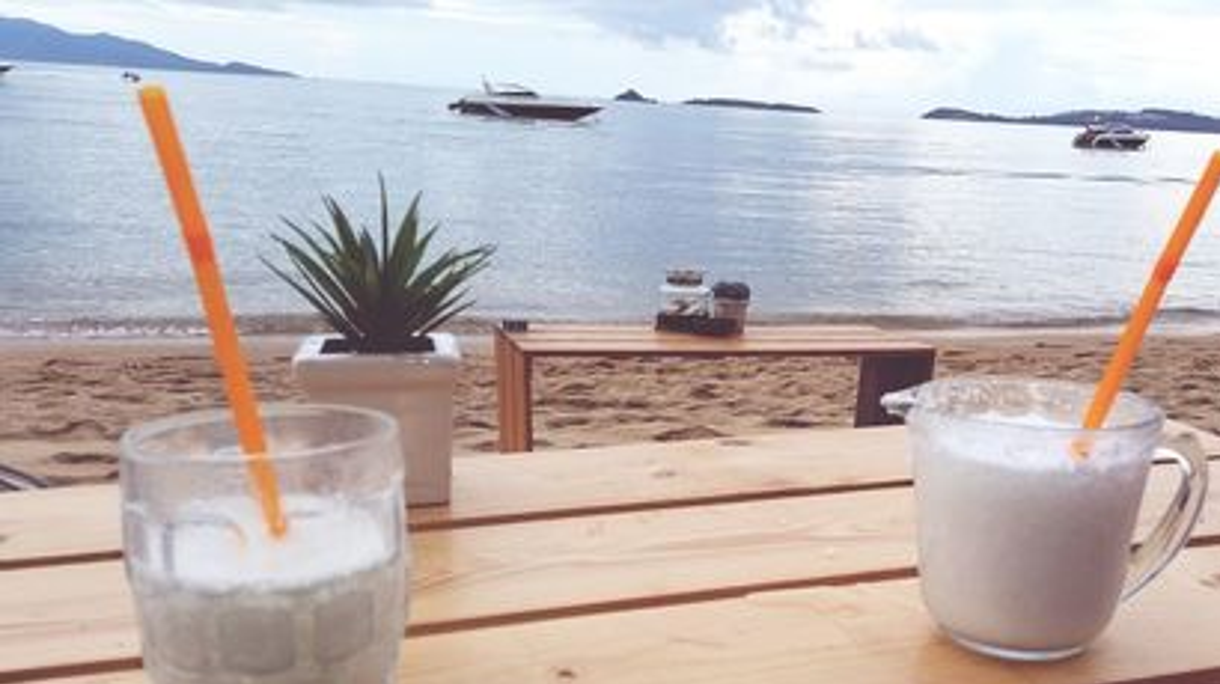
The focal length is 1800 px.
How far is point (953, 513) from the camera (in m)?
0.664
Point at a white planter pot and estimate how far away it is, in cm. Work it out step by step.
Location: (400, 399)
Endpoints: (307, 337), (453, 450)
Apparent span = sqrt((453 - 307)^2 + (450 - 337)^2) = 185 px
True span: about 8.4 cm
Depth = focal length * true span / apparent span = 1800 * 8.4 / 185 = 81.7 cm
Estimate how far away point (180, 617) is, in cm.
57.3
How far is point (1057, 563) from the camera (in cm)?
65.4
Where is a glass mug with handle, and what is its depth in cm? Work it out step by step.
Location: (1037, 510)
Endpoints: (885, 405), (1156, 575)
Apparent span = sqrt((1156 - 885)^2 + (575 - 405)^2) = 320 px
True span: about 11.7 cm
Depth = focal length * true span / apparent span = 1800 * 11.7 / 320 = 65.8 cm
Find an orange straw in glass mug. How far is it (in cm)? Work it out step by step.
Location: (212, 304)
Endpoints: (153, 84), (278, 536)
Apparent span = sqrt((278 - 153)^2 + (536 - 84)^2) = 469 px
True span: about 15.2 cm
Depth = focal length * true span / apparent span = 1800 * 15.2 / 469 = 58.3 cm
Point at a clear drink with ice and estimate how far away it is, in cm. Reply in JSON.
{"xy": [266, 593], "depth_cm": 56.9}
